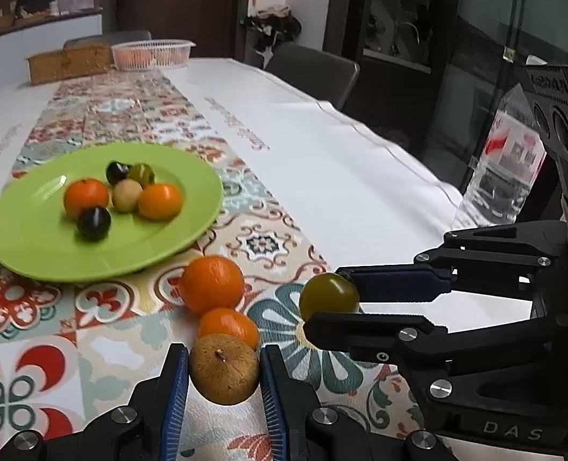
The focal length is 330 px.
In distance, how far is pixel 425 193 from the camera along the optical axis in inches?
16.88

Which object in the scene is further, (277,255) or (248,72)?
(248,72)

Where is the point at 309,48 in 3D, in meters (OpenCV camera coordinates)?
(0.089, -0.496, 0.807)

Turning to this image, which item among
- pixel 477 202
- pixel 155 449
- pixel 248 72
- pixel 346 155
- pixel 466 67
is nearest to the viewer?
pixel 155 449

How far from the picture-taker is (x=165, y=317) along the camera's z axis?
0.195 metres

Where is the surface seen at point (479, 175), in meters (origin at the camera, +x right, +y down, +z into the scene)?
(0.200, -0.059, 0.290)

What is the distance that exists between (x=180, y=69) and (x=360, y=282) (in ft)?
3.045

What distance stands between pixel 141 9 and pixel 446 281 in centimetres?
247.7

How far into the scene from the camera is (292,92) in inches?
29.57

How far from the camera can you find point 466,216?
314 millimetres

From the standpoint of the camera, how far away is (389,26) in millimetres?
2391

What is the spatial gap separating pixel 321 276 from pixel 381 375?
0.293 feet

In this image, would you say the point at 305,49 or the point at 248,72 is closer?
the point at 305,49

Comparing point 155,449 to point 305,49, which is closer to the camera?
point 155,449

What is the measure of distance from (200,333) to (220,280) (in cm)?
3.4

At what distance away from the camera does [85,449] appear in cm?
5.2

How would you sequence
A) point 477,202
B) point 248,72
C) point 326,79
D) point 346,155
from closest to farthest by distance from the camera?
point 477,202
point 346,155
point 326,79
point 248,72

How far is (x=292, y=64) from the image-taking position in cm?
84.0

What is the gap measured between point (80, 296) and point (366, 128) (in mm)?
560

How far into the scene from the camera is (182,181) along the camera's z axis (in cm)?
30.9

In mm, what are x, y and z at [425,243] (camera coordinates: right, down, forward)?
(149, 10, 325)

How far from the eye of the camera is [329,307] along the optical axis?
149 millimetres

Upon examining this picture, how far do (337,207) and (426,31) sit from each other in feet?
10.461
